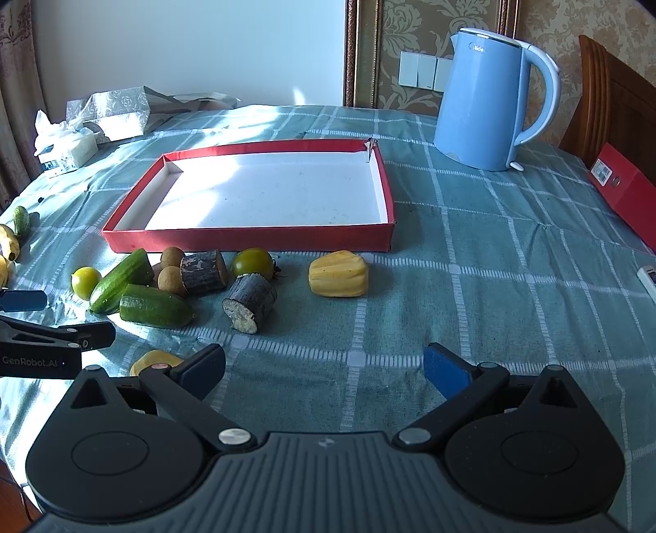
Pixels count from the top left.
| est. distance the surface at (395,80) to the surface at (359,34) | 143 mm |
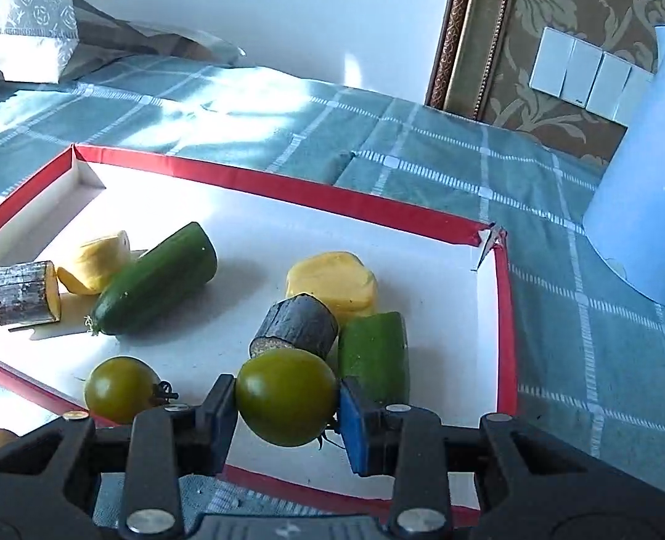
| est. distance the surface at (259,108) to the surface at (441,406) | 367 mm |
